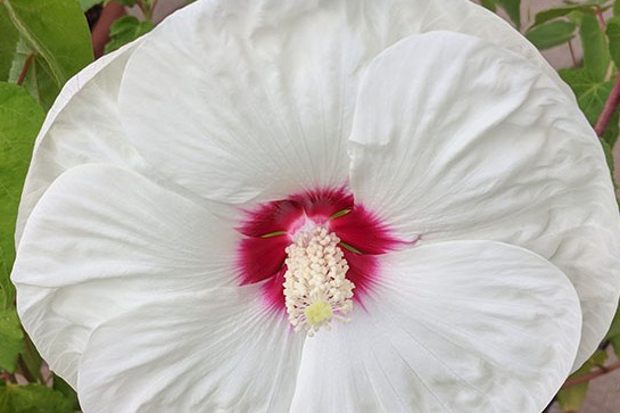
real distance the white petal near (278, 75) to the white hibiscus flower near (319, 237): 7 cm
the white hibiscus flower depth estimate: 57 cm
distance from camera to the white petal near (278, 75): 53 cm
